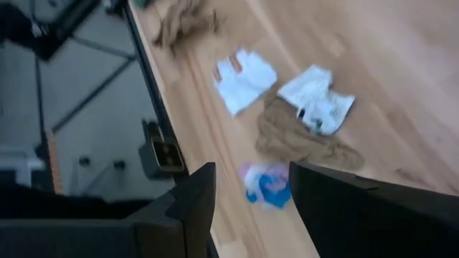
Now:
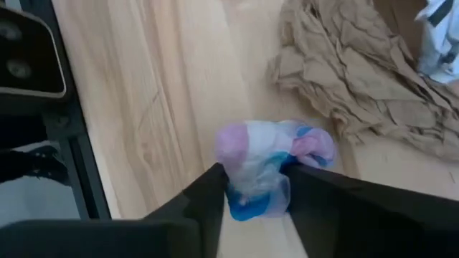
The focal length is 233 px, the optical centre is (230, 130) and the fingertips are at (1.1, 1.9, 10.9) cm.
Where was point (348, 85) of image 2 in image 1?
[287, 144]
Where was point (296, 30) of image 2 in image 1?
[262, 127]
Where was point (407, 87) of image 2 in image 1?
[312, 140]
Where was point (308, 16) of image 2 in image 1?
[265, 122]
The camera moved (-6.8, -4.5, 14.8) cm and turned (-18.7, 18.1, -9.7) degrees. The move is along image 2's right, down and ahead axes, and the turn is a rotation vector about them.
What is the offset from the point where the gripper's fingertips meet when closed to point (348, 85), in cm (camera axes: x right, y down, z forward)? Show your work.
Same point in image 1: (287, 144)
Lens distortion: small
Corrected for the turn = (287, 144) rotated by (18.7, -18.1, 9.7) degrees = (216, 70)
Parallax in x = 216 − 348 = -132 px
Pixels from centre = 216 − 230 = -14 px
Depth = (focal length × move right − pixels from centre × move ahead) ÷ parallax = (233 × (-6.8) − (-14) × 14.8) ÷ (-132) = (-1584.4 − (-207.2)) ÷ (-132) = -1377.2 ÷ (-132) = 10.4 cm
Right of the camera = (x − centre x) × depth ÷ focal length = (348 − 230) × 10.4 ÷ 233 = 5.3 cm
Down from the camera = (y − centre y) × depth ÷ focal length = (85 − 130) × 10.4 ÷ 233 = -2.0 cm
From the fingertips = (right, down, depth) − fingertips = (5.3, -2.0, 10.4) − (1.1, 1.9, 10.9) = (4.2, -3.9, -0.5) cm
Would the fingertips close on that exact spot? no
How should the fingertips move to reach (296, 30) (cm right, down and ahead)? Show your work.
Same point in image 1: (262, 127)
Lens distortion: small
Corrected for the turn = (262, 127) rotated by (18.7, -18.1, 9.7) degrees = (194, 47)
Parallax in x = 194 − 296 = -102 px
Pixels from centre = 194 − 230 = -36 px
Depth = (focal length × move right − pixels from centre × move ahead) ÷ parallax = (233 × (-6.8) − (-36) × 14.8) ÷ (-102) = (-1584.4 − (-532.8)) ÷ (-102) = -1051.6 ÷ (-102) = 10.3 cm
Right of the camera = (x − centre x) × depth ÷ focal length = (296 − 230) × 10.3 ÷ 233 = 2.9 cm
Down from the camera = (y − centre y) × depth ÷ focal length = (30 − 130) × 10.3 ÷ 233 = -4.4 cm
From the fingertips = (right, down, depth) − fingertips = (2.9, -4.4, 10.3) − (1.1, 1.9, 10.9) = (1.8, -6.3, -0.6) cm
Would the fingertips close on that exact spot? no
